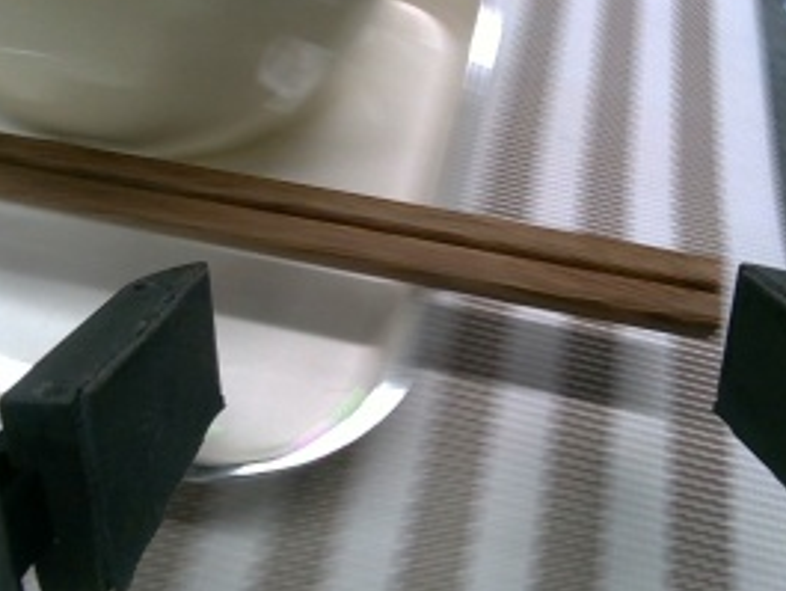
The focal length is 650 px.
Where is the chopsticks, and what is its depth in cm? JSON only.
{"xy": [274, 221], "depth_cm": 11.6}
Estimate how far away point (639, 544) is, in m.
0.112
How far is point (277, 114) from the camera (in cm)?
13.3
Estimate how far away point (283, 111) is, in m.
0.134
